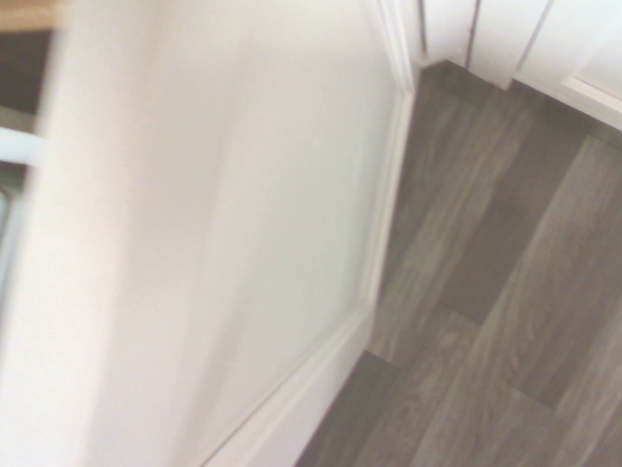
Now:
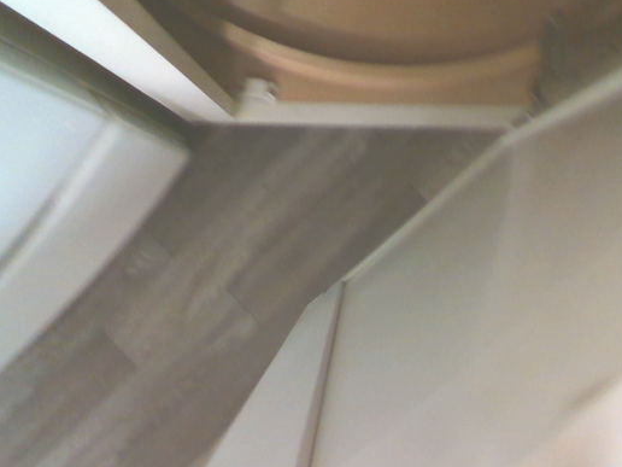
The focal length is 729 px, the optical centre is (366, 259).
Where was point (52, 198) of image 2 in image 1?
out of view
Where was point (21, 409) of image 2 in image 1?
out of view
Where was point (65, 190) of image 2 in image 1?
out of view
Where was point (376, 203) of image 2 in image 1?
hidden
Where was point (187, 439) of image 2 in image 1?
hidden
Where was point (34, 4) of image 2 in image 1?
out of view
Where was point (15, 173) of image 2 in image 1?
out of view
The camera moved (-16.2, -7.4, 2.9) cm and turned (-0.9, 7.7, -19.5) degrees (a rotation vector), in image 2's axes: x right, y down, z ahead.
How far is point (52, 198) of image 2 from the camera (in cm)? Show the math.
Same point in image 1: out of view, so can't triangulate
Depth by eye ≈ 57.1 cm
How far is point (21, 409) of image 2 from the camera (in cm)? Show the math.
Same point in image 1: out of view, so can't triangulate
Depth by eye ≈ 88.8 cm
